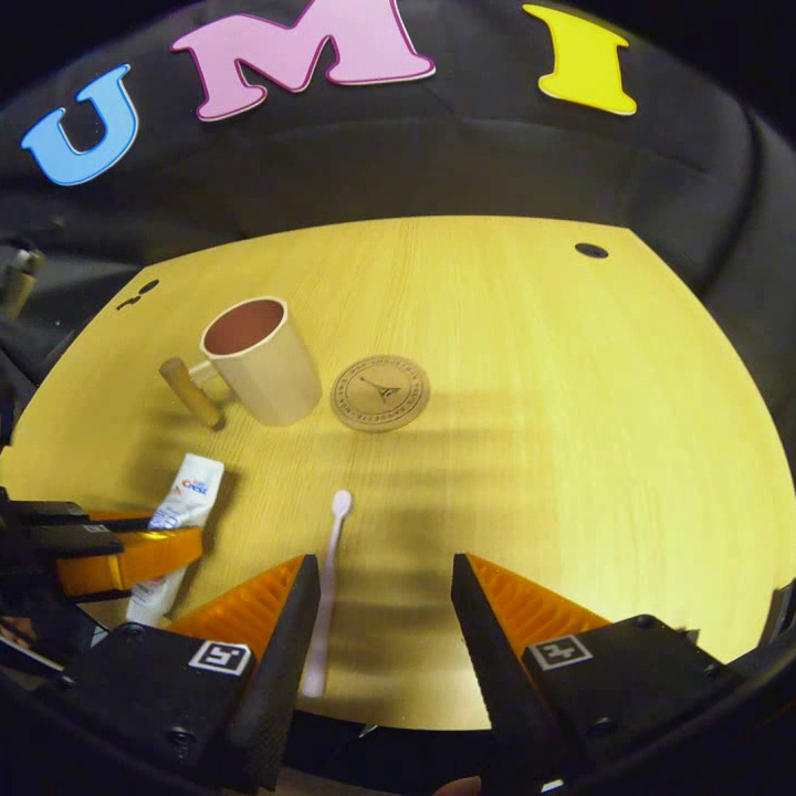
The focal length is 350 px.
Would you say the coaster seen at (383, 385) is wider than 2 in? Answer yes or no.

yes

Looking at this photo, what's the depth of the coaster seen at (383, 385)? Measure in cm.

about 32.4 cm

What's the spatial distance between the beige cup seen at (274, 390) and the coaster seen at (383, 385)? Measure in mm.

about 99 mm

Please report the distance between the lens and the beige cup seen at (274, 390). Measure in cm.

about 28.3 cm

